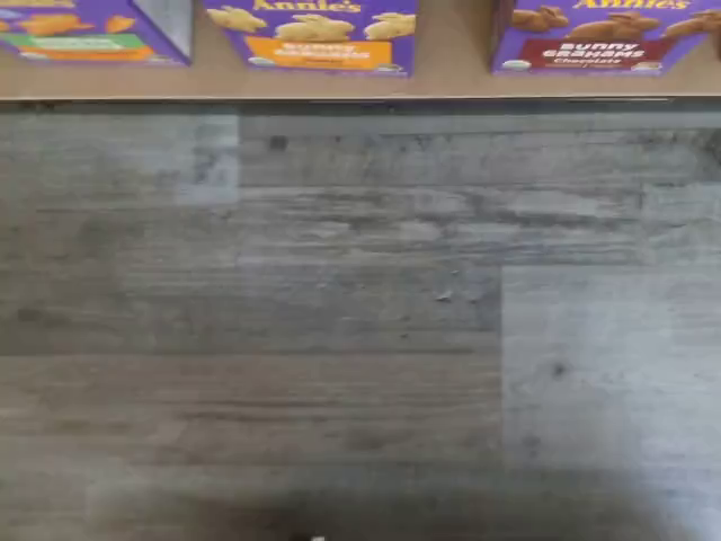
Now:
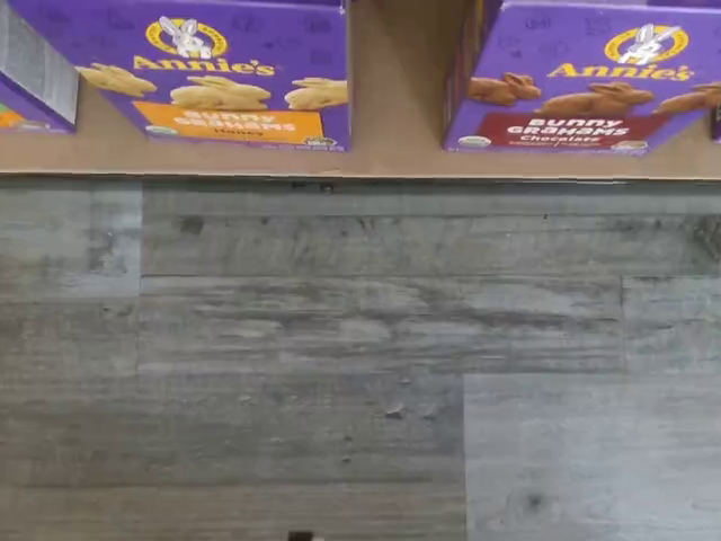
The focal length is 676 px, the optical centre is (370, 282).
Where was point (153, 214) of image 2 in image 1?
[248, 135]
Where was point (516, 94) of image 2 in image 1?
[549, 22]
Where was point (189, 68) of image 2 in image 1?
[296, 8]
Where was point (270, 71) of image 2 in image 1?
[357, 8]
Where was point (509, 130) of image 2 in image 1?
[545, 54]
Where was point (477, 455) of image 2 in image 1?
[512, 333]
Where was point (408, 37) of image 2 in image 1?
out of view
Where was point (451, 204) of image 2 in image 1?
[494, 123]
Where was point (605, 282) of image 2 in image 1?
[627, 188]
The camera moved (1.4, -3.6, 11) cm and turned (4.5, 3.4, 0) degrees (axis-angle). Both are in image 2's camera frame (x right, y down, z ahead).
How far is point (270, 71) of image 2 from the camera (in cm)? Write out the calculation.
Match in image 1: (357, 8)
Lens distortion: small
Without the rotation = (357, 8) rotated by (-4.5, -3.4, 0) degrees = (318, 67)
Disparity in x = 318 - 270 = 48 px
Pixels from centre = 318 - 370 = -52 px
Depth = (focal length · move right - pixels from centre · move ahead) / disparity = (676 · 1.4 - (-52) · 11) / 48 = (946.4 - (-572)) / 48 = 1518.4 / 48 = 31.6 cm
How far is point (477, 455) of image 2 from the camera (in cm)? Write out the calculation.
Match in image 1: (512, 333)
Lens distortion: small
Without the rotation = (512, 333) rotated by (-4.5, -3.4, 0) degrees = (472, 386)
Disparity in y = 386 - 455 = -69 px
Pixels from centre = 386 - 282 = 104 px
Depth = (focal length · move down - pixels from centre · move ahead) / disparity = (676 · (-3.6) - 104 · 11) / (-69) = (-2433.6 - 1144) / (-69) = -3577.6 / (-69) = 51.8 cm
